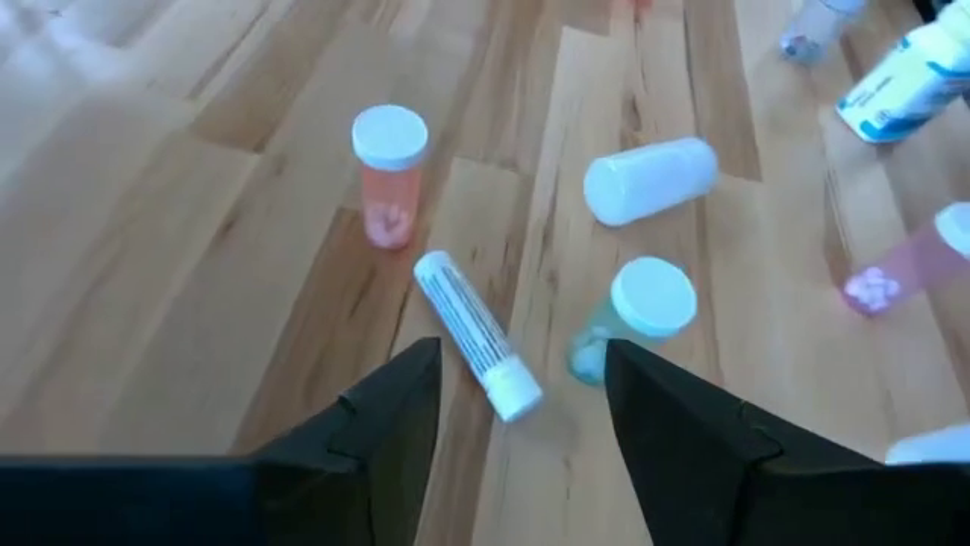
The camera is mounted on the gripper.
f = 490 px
Which gripper side, right or left, should face the orange-labelled vial for a sideways push, as the camera sees it?
A) right
B) left
B)

Seen from the wrist camera, if the orange-labelled vial were carried over to a box held by the gripper, which way would the orange-labelled vial move, right or left?
A) left
B) right
B)

